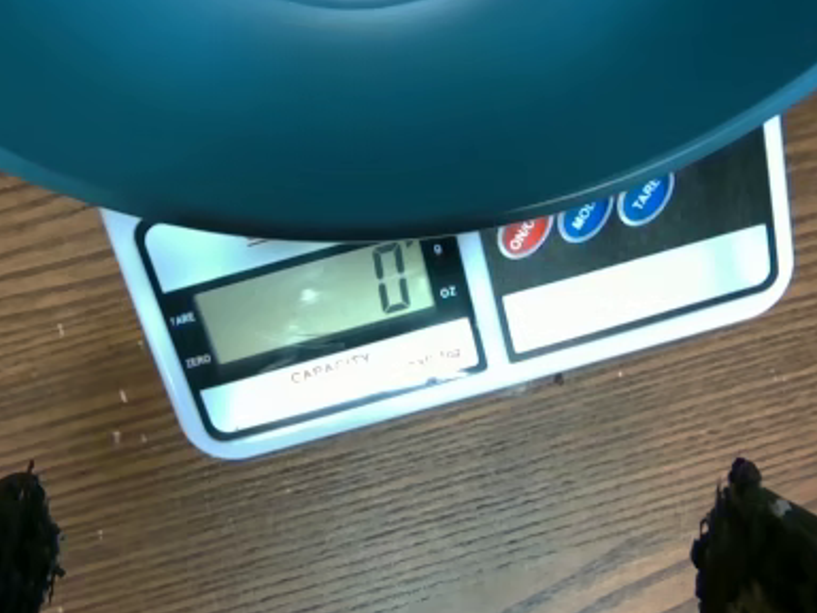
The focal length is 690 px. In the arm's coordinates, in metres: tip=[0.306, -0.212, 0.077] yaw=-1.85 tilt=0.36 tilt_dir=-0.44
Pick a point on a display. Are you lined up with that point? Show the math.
Display: at (360, 288)
Going straight down, the gripper lands at: (372, 386)
Offset right in the picture ≈ -0.003 m
Offset up in the picture ≈ 0.024 m
Picture right, in the arm's axes = (cos(yaw), sin(yaw)) = (cos(-1.85), sin(-1.85)) = (-0.276, -0.961)
Picture up, in the arm's axes = (-sin(yaw), cos(yaw)) = (0.961, -0.276)
Move = offset right × picture right + offset up × picture up = -0.003 × (-0.276, -0.961) + 0.024 × (0.961, -0.276) = (0.024, -0.004) m
New position = tip + move = (0.306, -0.212) + (0.024, -0.004) = (0.330, -0.216) m
Length of the move = √(0.024² + (-0.004)²) = 0.024 m
Lined up (within 0.02 m)? 0.024 ≥ 0.02, so no
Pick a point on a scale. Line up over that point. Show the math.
Scale: at (318, 337)
Going straight down, the gripper lands at: (372, 386)
Offset right in the picture ≈ -0.013 m
Offset up in the picture ≈ 0.012 m
Picture right, in the arm's axes = (cos(yaw), sin(yaw)) = (cos(-1.85), sin(-1.85)) = (-0.276, -0.961)
Picture up, in the arm's axes = (-sin(yaw), cos(yaw)) = (0.961, -0.276)
Move = offset right × picture right + offset up × picture up = -0.013 × (-0.276, -0.961) + 0.012 × (0.961, -0.276) = (0.015, 0.009) m
New position = tip + move = (0.306, -0.212) + (0.015, 0.009) = (0.321, -0.203) m
Length of the move = √(0.015² + 0.009²) = 0.017 m
Lined up to begin with (within 0.02 m)? 0.017 < 0.02, so yes
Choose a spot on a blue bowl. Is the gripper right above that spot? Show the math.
Blue bowl: at (260, 60)
Going straight down, the gripper lands at: (372, 386)
Offset right in the picture ≈ -0.022 m
Offset up in the picture ≈ 0.070 m
Picture right, in the arm's axes = (cos(yaw), sin(yaw)) = (cos(-1.85), sin(-1.85)) = (-0.276, -0.961)
Picture up, in the arm's axes = (-sin(yaw), cos(yaw)) = (0.961, -0.276)
Move = offset right × picture right + offset up × picture up = -0.022 × (-0.276, -0.961) + 0.070 × (0.961, -0.276) = (0.073, 0.002) m
New position = tip + move = (0.306, -0.212) + (0.073, 0.002) = (0.379, -0.210) m
Length of the move = √(0.073² + 0.002²) = 0.073 m
Lined up (within 0.02 m)? 0.073 ≥ 0.02, so no
